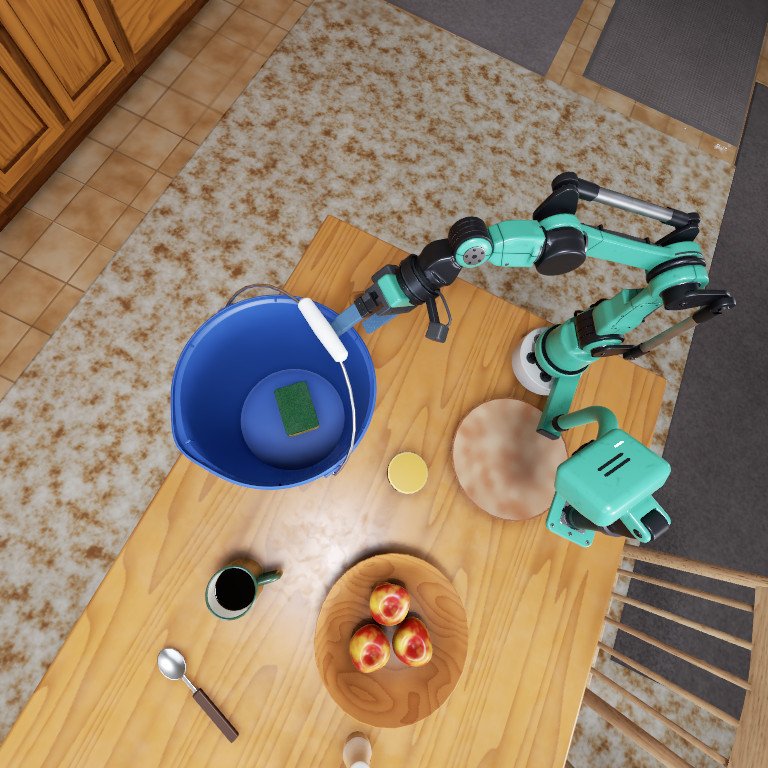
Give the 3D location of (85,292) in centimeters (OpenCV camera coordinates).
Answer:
(-115.7, -35.5, 159.4)

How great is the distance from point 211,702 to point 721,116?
3.338 m

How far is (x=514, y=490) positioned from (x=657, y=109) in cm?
251.0

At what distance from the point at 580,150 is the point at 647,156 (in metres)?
0.371

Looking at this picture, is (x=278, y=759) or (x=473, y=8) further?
(x=473, y=8)

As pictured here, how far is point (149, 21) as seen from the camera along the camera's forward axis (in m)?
1.711

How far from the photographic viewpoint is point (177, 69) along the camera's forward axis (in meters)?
1.911

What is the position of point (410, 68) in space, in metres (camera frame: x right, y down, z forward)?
(0.134, -1.597, 2.081)

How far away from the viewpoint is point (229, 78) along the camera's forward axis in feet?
6.344

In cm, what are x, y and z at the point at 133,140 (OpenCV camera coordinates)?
(-109.0, -106.0, 178.9)

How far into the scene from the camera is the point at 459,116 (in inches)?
80.34

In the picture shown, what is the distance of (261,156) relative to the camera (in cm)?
184.3

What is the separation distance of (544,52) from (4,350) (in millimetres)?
2901

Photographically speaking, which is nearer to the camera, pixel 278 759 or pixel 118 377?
pixel 278 759

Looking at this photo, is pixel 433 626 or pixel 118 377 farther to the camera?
pixel 118 377

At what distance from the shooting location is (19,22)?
130.2 cm

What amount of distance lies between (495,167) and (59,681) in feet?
7.499

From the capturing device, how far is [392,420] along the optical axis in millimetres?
847

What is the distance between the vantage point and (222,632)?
71.5cm

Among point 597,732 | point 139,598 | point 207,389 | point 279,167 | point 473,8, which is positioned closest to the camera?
point 207,389

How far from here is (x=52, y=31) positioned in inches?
55.10

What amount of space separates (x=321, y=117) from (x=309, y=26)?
566 mm

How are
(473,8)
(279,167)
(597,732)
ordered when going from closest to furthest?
1. (597,732)
2. (279,167)
3. (473,8)
